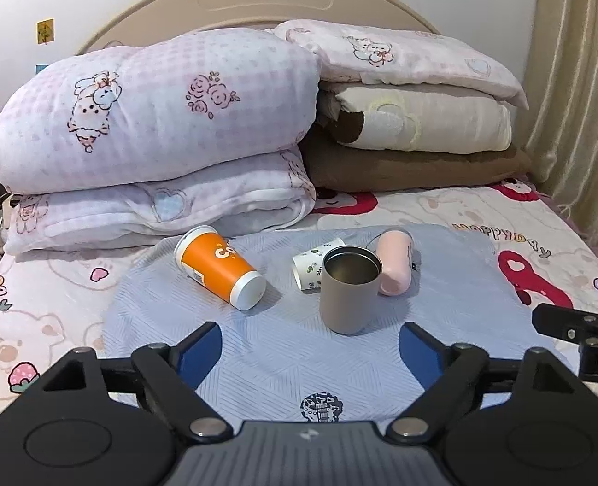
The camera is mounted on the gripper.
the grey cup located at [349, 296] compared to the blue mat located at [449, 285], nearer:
The grey cup.
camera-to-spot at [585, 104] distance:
33 in.
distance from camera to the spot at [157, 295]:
20 in.
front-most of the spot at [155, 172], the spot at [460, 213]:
The spot at [155, 172].
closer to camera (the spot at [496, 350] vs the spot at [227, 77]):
The spot at [496, 350].
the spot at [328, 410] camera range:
15 in.
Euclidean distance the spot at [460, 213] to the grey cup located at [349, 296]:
19 in.
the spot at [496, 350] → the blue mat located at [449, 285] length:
6 in.
